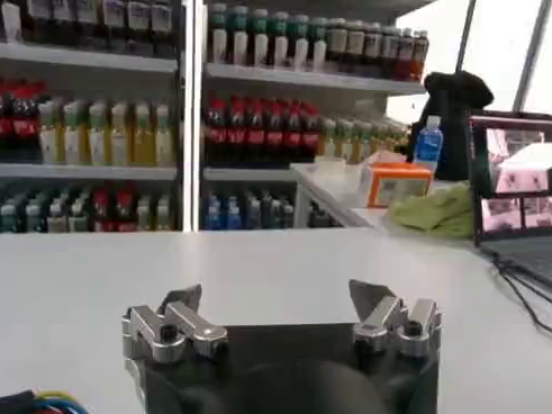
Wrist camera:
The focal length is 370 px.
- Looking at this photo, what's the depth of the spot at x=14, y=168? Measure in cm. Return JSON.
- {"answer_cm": 115.0}
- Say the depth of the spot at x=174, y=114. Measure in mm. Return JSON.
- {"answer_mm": 1285}
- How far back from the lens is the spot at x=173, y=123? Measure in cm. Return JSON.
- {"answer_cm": 128.7}
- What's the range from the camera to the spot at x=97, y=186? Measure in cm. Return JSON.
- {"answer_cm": 143.7}
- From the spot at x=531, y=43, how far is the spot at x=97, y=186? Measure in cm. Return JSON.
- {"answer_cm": 247.1}
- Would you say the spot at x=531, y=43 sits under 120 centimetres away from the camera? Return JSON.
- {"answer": false}
